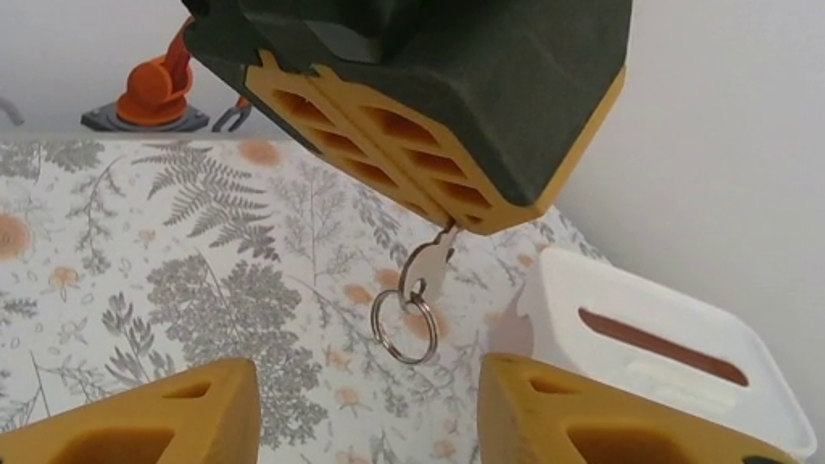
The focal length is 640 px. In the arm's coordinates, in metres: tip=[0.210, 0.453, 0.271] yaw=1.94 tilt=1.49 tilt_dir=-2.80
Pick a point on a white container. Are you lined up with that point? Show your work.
White container: pixel (704, 366)
Going straight down, the gripper lands: below the image
Offset right in the image ≈ 0.319 m
Offset up in the image ≈ 0.237 m
Image right, in the arm's axes = (cos(yaw), sin(yaw)) = (cos(1.94), sin(1.94)) = (-0.361, 0.933)
Image up, in the arm's axes = (-sin(yaw), cos(yaw)) = (-0.933, -0.361)
Move = offset right · image right + offset up · image up = 0.319 · (-0.361, 0.933) + 0.237 · (-0.933, -0.361) = (-0.336, 0.212) m
New position = tip + move = (0.210, 0.453) + (-0.336, 0.212) = (-0.126, 0.665) m
Length of the move = √((-0.336)² + 0.212²) = 0.397 m
Lined up (within 0.02 m)? 0.397 ≥ 0.02, so no
